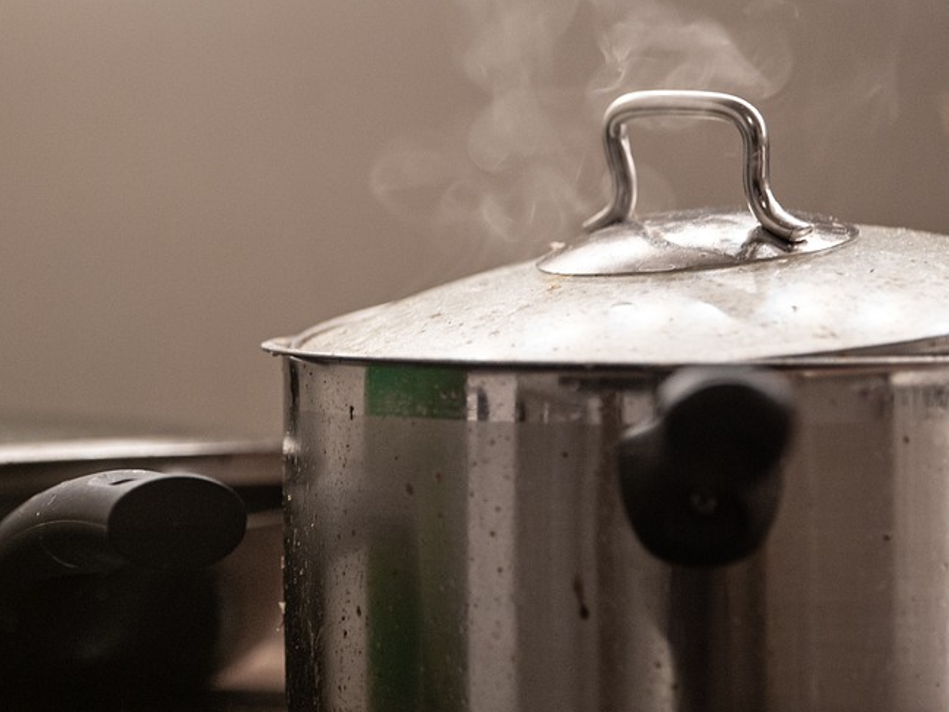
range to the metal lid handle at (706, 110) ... 0.747 m.
